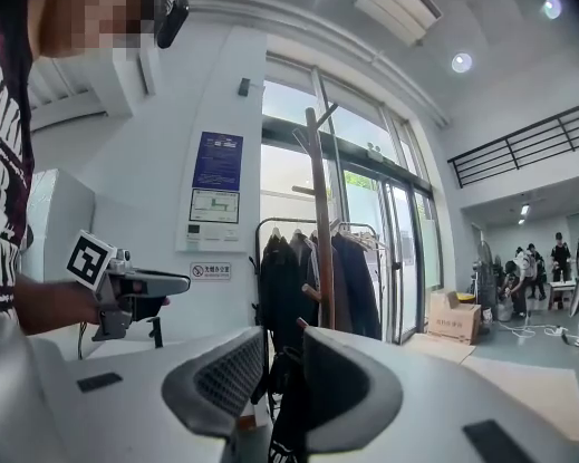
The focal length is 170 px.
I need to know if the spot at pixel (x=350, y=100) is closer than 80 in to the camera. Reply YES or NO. NO
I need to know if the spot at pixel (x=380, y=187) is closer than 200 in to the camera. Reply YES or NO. YES
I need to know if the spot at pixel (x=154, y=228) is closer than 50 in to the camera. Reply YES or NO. YES
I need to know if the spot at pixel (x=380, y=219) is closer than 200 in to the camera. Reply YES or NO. YES
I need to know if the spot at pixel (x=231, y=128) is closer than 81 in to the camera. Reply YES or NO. YES
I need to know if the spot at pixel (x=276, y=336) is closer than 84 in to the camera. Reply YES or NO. YES
